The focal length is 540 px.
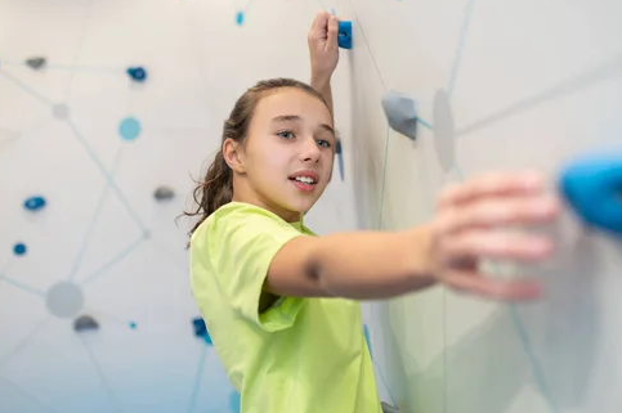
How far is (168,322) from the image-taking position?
4.49 ft

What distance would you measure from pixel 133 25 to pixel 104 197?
42 cm

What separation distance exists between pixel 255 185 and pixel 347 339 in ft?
0.81

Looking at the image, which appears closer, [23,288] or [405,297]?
[405,297]

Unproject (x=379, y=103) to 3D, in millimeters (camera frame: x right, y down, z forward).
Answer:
(101, -153, 807)

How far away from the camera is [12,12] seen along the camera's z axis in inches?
51.3

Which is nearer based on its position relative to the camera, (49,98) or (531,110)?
(531,110)

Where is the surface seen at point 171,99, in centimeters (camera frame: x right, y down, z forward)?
(-34, -26, 132)

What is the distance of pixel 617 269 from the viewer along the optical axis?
30 cm

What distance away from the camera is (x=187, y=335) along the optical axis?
4.51 ft

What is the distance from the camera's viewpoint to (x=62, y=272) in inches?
53.0

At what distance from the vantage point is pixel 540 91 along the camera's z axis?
1.17 ft

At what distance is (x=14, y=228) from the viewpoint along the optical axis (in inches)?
52.5

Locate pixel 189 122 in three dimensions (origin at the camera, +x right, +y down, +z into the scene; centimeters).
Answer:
(-30, -20, 132)

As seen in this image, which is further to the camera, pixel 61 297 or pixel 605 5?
pixel 61 297

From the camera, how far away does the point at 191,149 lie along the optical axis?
1331 millimetres

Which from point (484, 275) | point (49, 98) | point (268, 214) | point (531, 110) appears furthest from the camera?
point (49, 98)

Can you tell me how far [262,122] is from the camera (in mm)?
783

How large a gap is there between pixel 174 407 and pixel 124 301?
31cm

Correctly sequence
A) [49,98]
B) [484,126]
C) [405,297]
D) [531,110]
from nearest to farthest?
1. [531,110]
2. [484,126]
3. [405,297]
4. [49,98]

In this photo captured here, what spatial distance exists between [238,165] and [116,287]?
712mm

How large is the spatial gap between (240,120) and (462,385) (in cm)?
50

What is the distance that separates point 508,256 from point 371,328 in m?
0.91
